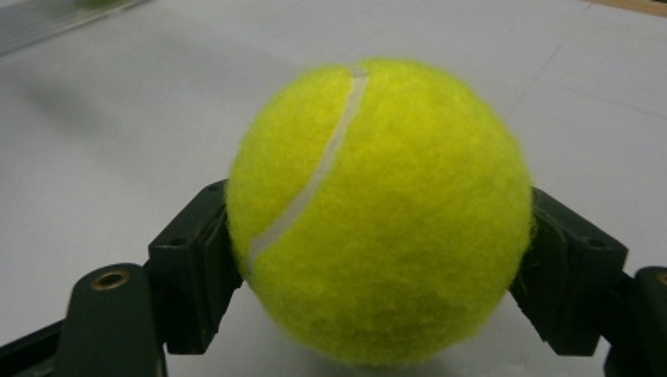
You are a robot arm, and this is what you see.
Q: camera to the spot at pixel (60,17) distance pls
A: I'd say 31.5 cm.
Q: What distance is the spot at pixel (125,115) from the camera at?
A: It's 21.9 cm away.
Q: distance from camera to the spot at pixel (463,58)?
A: 25.5 cm or so.
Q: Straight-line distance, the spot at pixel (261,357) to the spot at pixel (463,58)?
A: approx 22.6 cm
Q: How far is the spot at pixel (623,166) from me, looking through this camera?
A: It's roughly 18.0 cm from the lens.
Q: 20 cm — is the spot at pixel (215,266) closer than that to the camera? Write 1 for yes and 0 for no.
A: 1
